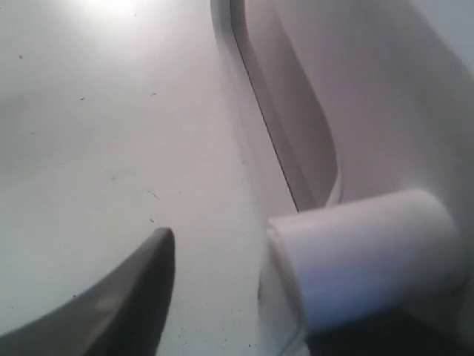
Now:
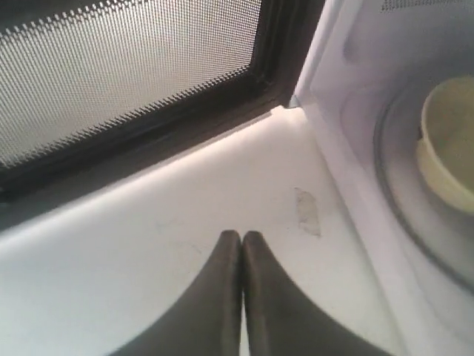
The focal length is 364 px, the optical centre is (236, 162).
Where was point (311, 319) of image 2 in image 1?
on the gripper
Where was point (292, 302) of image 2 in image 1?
on the gripper
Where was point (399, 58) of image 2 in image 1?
out of view
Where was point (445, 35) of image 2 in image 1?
out of view
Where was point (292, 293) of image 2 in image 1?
on the gripper
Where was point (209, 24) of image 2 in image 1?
out of view
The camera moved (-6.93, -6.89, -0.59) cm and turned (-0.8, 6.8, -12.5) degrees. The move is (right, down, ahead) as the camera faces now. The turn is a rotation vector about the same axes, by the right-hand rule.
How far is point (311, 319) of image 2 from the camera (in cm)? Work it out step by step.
Same point in image 1: it moves with the camera, so can't triangulate
Estimated depth ≈ 6.9 cm
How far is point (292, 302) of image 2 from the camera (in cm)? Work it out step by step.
Same point in image 1: it moves with the camera, so can't triangulate
Estimated depth ≈ 7.5 cm
